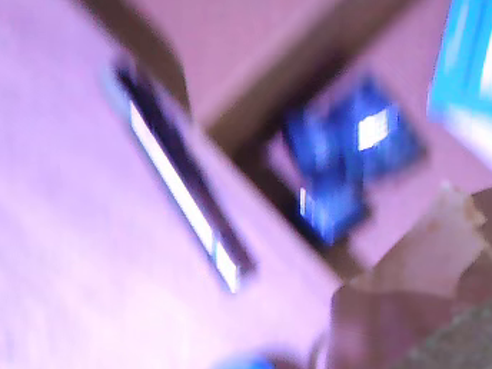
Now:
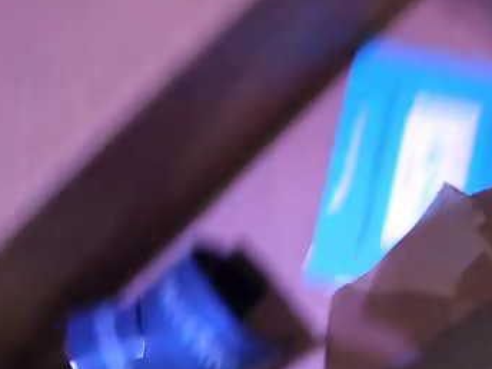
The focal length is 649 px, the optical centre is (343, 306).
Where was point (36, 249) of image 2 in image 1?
[284, 67]
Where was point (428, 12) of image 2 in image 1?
out of view
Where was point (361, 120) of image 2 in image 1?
[465, 2]
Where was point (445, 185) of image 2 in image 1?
out of view
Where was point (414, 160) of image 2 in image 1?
out of view
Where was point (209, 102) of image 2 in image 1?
out of view
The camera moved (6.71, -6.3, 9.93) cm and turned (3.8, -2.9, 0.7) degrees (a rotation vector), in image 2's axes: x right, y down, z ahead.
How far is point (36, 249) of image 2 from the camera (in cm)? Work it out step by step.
In image 1: (284, 67)
Lens distortion: small
With the camera's turn undone = (284, 67) rotated by (-3.8, 2.9, -0.7) degrees = (315, 116)
Disparity in x = 315 − 36 = 279 px
Pixels from centre = 315 − 343 = -28 px
Depth = (focal length × move right − pixels from centre × move ahead) ÷ disparity = (649 × 6.71 − (-28) × 9.93) ÷ 279 = (4354.79 − (-278.04)) ÷ 279 = 4632.83 ÷ 279 = 16.6 cm
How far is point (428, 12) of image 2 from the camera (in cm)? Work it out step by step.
In image 1: out of view, so can't triangulate
Depth by eye ≈ 22.6 cm
